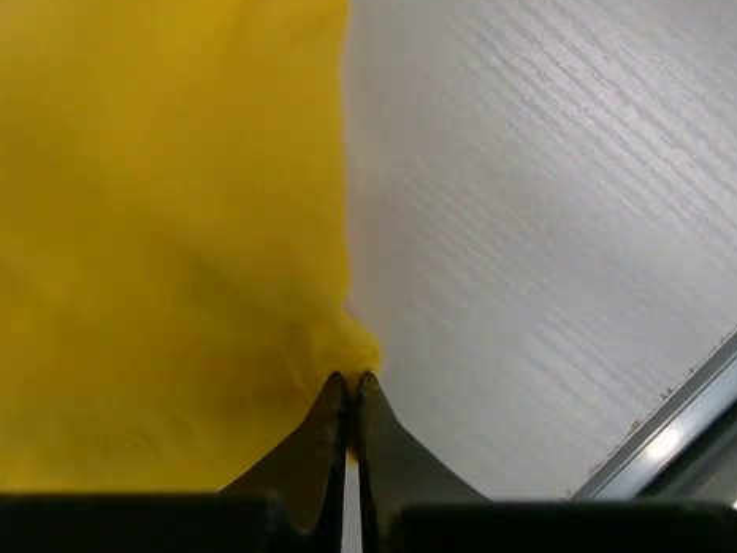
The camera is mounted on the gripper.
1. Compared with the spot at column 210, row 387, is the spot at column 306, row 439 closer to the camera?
Yes.
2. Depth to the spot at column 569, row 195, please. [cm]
~14.6 cm.
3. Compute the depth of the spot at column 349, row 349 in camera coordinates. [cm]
~15.4 cm.
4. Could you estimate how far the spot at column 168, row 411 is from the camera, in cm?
~15.6 cm.
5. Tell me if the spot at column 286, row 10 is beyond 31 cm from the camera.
No.
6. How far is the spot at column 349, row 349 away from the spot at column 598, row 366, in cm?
~6.2 cm.
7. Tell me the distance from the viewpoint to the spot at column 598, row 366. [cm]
~15.2 cm.
